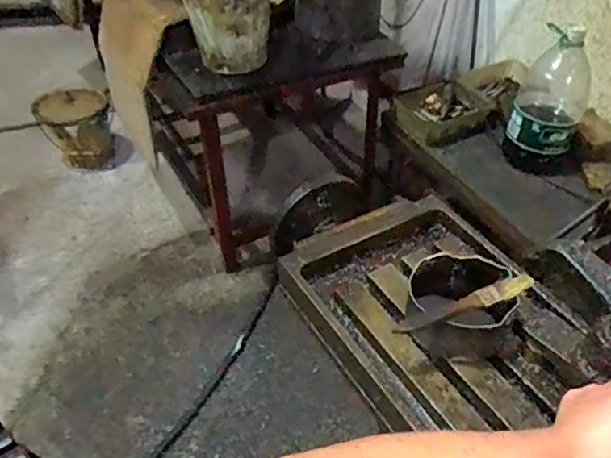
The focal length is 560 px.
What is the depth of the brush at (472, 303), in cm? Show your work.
Edge pixels: (395, 328), (534, 280)
Actual span across the view ~ 14.3 cm
Span in pixels = sqrt((534 - 395)**2 + (328 - 280)**2) = 147 px
Depth = focal length * actual span / span in pixels = 560 * 14.3 / 147 = 54.5 cm
